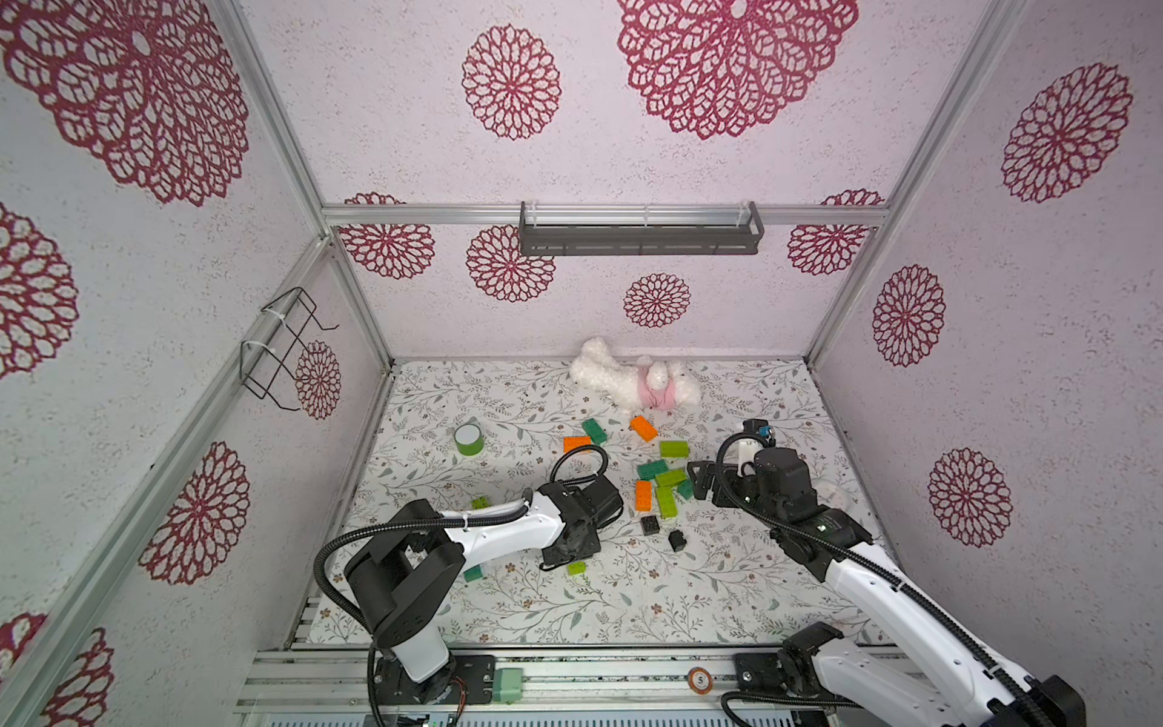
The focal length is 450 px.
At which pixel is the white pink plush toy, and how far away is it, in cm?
(643, 384), 104.7 cm
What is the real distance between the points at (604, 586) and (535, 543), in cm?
32.6
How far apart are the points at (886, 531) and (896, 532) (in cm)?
2.0
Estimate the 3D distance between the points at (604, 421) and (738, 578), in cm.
44.8
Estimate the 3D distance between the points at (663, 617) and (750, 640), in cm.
15.4
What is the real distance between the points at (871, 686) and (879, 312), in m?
0.79
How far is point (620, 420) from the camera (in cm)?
110.9
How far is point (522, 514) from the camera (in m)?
0.56
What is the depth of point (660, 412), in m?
1.12
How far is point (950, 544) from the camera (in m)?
0.83
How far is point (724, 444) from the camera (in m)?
0.67
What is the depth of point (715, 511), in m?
0.95
